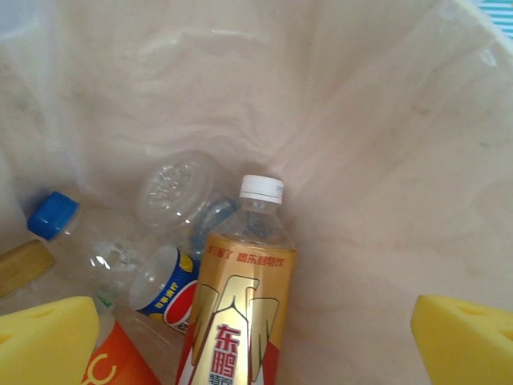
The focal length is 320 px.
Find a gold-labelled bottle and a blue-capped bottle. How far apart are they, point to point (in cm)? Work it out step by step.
Gold-labelled bottle: at (240, 304), depth ~ 19.0 cm
Blue-capped bottle: at (53, 214), depth ~ 20.2 cm
Difference across the image ~ 13.3 cm
Depth difference = 20.2 - 19.0 = 1.2 cm
Total distance = sqrt(difference across the image**2 + depth difference**2) = sqrt(13.3**2 + 1.2**2) = 13.4 cm
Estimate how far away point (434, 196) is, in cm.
12.9
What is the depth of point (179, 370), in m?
0.197
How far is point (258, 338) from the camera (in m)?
0.190
